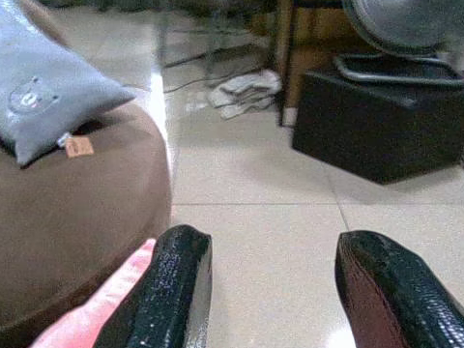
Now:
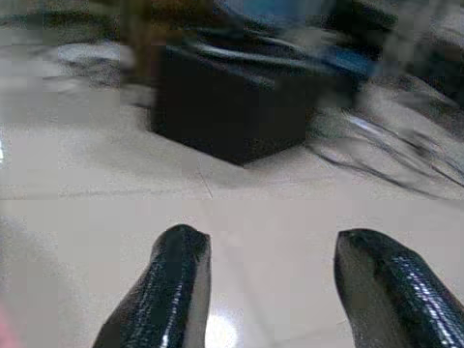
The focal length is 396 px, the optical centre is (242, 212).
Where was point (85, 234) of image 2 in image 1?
[237, 237]
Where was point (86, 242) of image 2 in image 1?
[237, 243]
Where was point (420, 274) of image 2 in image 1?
on the gripper
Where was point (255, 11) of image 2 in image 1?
[403, 36]
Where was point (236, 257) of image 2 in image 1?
hidden
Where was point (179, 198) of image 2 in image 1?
[318, 212]
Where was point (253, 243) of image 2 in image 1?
hidden
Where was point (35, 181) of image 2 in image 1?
[203, 191]
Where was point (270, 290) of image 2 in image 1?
hidden
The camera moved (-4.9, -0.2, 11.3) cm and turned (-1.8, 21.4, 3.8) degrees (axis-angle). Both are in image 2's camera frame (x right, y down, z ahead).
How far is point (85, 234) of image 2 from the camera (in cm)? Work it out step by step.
Same point in image 1: (237, 237)
Lens distortion: small
Without the rotation = (237, 237) rotated by (1.8, -21.4, -3.8) degrees = (83, 231)
Shift in y = 231 − 234 = -3 px, too small to triangulate
Estimated depth ≈ 95.6 cm
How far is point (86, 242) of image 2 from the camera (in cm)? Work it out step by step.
Same point in image 1: (237, 243)
Lens distortion: small
Without the rotation = (237, 243) rotated by (1.8, -21.4, -3.8) degrees = (83, 238)
Shift in y = 238 − 242 = -4 px, too small to triangulate
Estimated depth ≈ 94.1 cm
